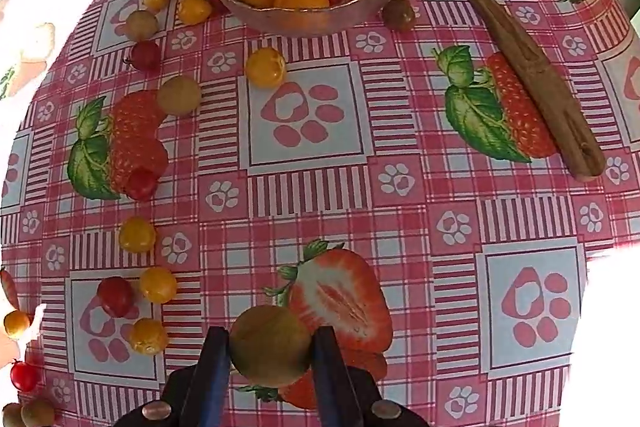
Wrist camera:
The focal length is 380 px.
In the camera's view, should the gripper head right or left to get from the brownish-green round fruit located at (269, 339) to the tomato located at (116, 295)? left
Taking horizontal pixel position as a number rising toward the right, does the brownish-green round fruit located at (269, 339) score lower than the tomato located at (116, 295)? no
